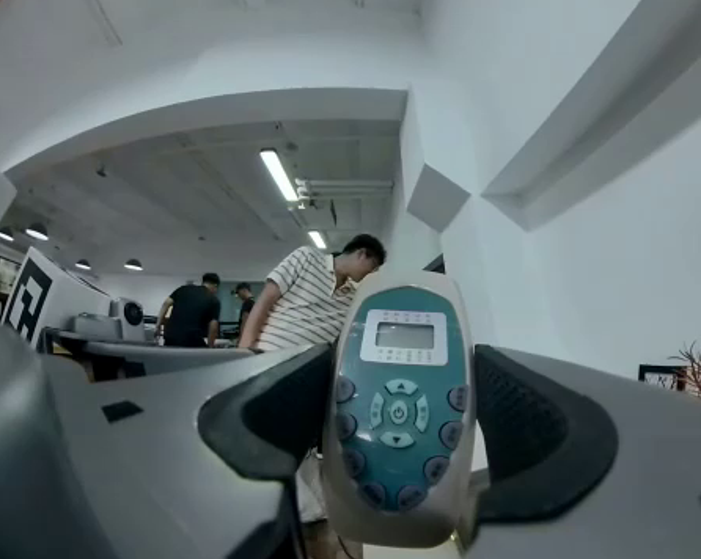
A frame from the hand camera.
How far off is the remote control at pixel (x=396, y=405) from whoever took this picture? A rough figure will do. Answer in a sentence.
It's 82 mm away.

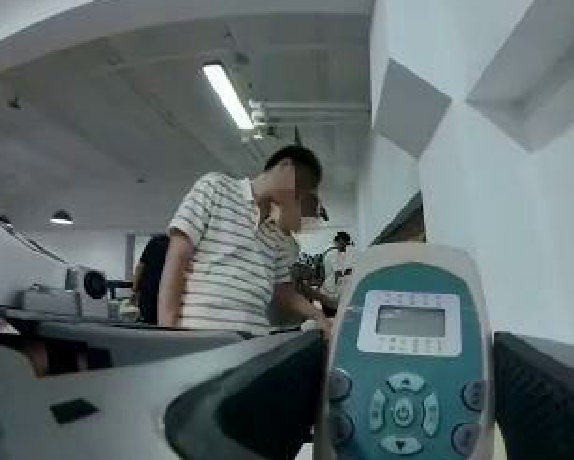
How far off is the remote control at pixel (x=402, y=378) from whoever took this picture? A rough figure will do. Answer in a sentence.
It's 80 mm away.

